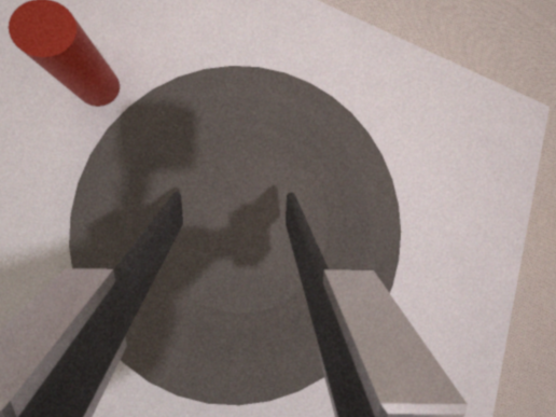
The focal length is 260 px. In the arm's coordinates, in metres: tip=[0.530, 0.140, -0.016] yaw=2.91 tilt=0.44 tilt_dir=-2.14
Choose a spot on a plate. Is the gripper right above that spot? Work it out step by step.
Plate: pixel (234, 227)
Spot straight below the gripper: (231, 209)
Error right in the image ~ 0.002 m
Error up in the image ~ -0.013 m
Image right, in the arm's axes = (cos(yaw), sin(yaw)) = (cos(2.91), sin(2.91)) = (-0.973, 0.230)
Image up, in the arm's axes = (-sin(yaw), cos(yaw)) = (-0.230, -0.973)
Move = error right * image right + error up * image up = 0.002 * (-0.973, 0.230) + (-0.013) * (-0.230, -0.973) = (0.001, 0.013) m
New position = tip + move = (0.530, 0.140) + (0.001, 0.013) = (0.531, 0.153) m
Length of the move = sqrt(0.001**2 + 0.013**2) = 0.013 m
Lined up (within 0.02 m)? 0.013 < 0.02, so yes
